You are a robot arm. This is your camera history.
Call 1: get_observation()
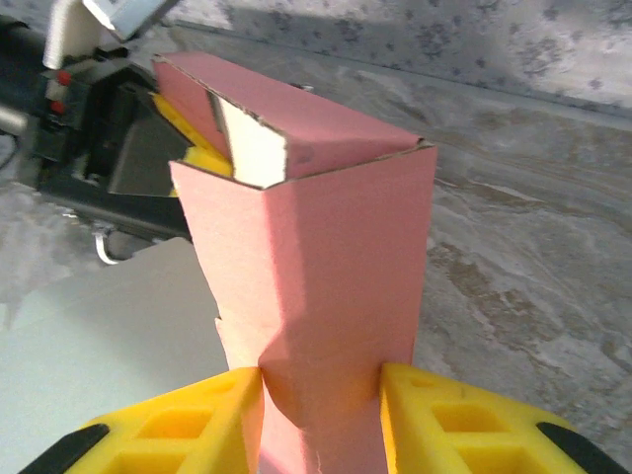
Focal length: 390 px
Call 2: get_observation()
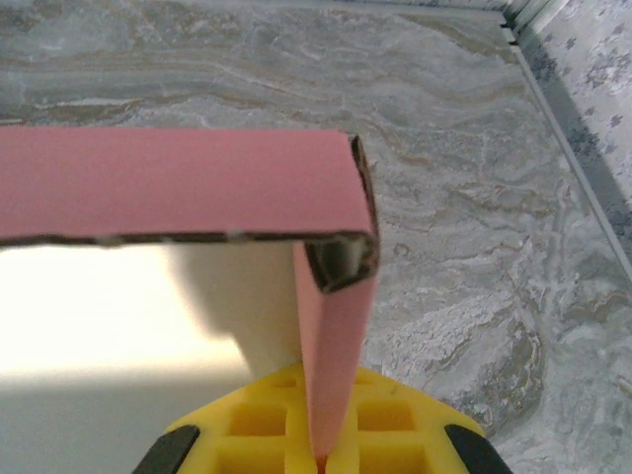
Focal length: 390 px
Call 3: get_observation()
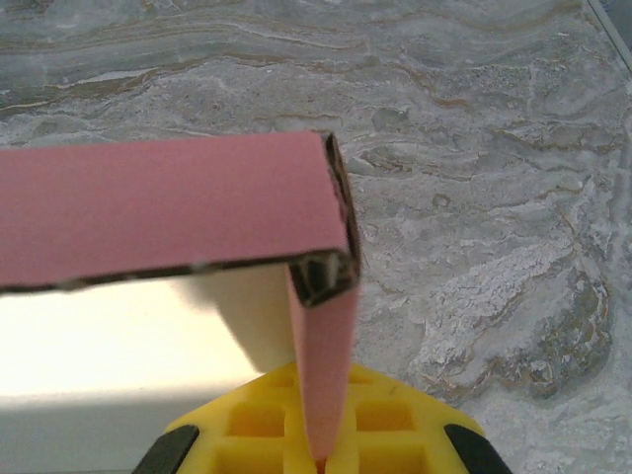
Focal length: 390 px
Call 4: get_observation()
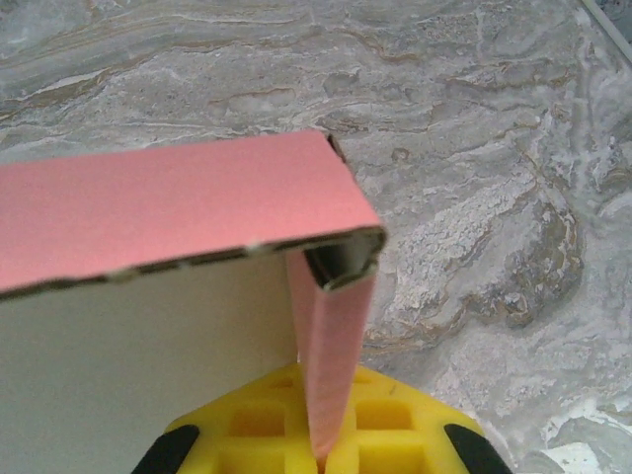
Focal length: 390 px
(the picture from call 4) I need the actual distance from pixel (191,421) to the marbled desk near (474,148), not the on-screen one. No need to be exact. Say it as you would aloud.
Thirty centimetres

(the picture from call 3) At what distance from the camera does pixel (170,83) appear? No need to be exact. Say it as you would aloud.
Twenty-nine centimetres

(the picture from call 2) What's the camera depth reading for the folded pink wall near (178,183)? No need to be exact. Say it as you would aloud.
Five centimetres

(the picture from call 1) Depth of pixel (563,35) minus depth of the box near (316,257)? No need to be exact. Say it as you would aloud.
Thirty centimetres

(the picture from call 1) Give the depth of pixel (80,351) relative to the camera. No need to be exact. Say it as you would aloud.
Twenty-two centimetres

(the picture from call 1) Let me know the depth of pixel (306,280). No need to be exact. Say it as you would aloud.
Seven centimetres

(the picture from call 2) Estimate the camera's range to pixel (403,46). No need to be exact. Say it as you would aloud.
Forty-one centimetres

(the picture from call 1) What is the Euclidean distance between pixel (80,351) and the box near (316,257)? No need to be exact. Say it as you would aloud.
Twenty-one centimetres

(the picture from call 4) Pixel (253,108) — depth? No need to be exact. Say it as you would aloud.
Thirty centimetres

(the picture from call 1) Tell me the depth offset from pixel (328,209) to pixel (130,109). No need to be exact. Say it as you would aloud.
Fourteen centimetres

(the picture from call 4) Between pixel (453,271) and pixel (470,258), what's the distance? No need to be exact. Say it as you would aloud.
Two centimetres

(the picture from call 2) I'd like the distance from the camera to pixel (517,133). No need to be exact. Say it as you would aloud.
Forty-one centimetres

